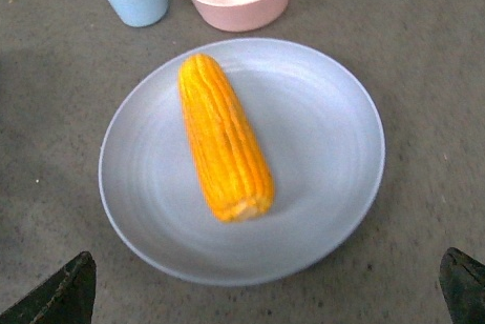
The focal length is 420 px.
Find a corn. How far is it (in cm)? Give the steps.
Location: (230, 165)
Edge pixels: (190, 147), (250, 127)
Size in pixels = √((250 − 190)² + (147 − 127)²) = 63 px
Real size ≈ 4.8 cm
Distance from the camera = focal length × real size ÷ size in pixels = 420 × 4.8 ÷ 63 = 32.0 cm
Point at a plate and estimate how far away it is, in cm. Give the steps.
Location: (314, 120)
Edge pixels: (100, 162), (383, 162)
Size in pixels = 383 − 100 = 283 px
Real size ≈ 21.9 cm
Distance from the camera = focal length × real size ÷ size in pixels = 420 × 21.9 ÷ 283 = 32.5 cm
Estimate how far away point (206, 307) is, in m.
0.29
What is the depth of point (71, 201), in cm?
36.0
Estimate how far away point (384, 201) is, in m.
0.31
